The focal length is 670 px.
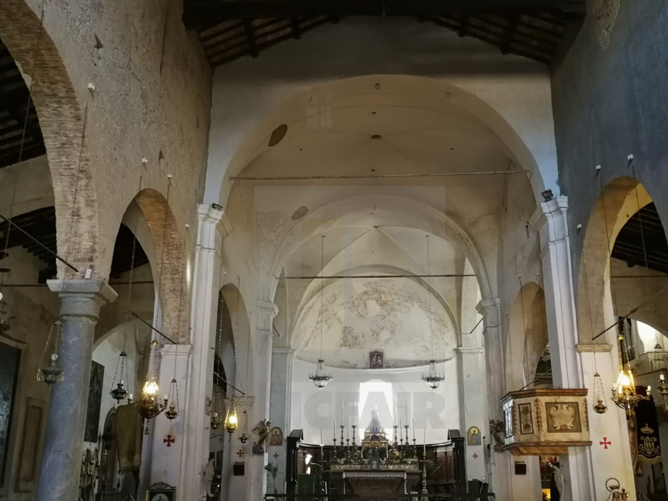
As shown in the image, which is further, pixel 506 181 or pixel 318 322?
pixel 318 322

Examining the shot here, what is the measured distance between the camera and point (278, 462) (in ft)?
75.6

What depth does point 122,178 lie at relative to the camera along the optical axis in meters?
8.45

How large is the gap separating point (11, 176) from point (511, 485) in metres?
13.1

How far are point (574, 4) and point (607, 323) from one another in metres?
5.17

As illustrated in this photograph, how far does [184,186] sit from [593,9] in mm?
7061

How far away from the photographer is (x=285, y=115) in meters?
13.8

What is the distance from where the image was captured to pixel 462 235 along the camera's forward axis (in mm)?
18609

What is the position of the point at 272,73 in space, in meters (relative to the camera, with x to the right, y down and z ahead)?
(-1.20, -3.48, 13.29)

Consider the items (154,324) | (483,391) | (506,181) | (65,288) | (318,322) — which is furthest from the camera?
(318,322)

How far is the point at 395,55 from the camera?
13.4m

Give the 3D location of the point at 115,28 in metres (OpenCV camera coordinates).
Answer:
(-2.63, -2.67, 8.20)

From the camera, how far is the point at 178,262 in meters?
11.0

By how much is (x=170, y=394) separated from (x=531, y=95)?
856cm

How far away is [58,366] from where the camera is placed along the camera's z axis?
24.0ft

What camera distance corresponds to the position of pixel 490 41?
13.2m

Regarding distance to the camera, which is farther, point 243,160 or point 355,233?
point 355,233

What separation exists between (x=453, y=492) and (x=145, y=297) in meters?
13.4

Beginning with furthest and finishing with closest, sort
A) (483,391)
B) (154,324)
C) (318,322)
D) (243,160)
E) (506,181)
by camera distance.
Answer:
(318,322) > (483,391) > (506,181) > (243,160) > (154,324)

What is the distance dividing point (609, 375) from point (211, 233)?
7195 mm

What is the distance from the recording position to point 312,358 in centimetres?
2774

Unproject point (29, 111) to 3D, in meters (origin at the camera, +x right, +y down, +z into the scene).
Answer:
(-4.38, -2.00, 9.79)

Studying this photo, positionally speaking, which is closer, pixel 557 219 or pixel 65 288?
pixel 65 288
